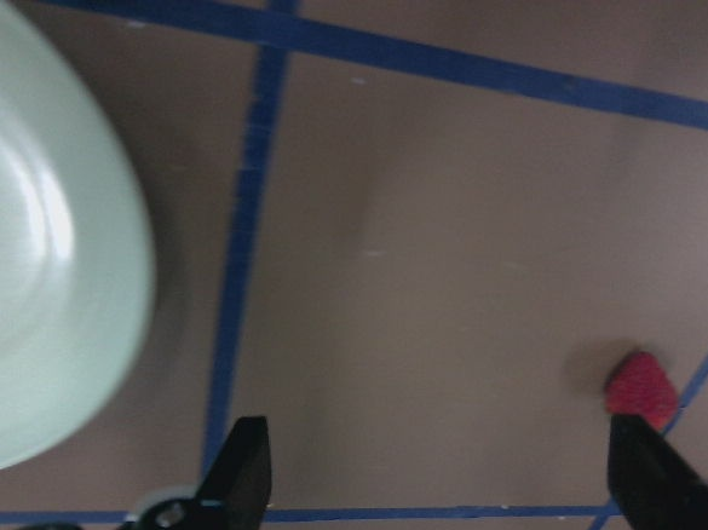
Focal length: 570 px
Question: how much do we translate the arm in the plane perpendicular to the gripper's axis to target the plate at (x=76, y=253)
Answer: Left: 4.7 inches, up: 1.7 inches

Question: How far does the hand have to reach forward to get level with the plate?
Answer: 1.4 inches

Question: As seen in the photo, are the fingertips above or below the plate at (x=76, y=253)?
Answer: Below

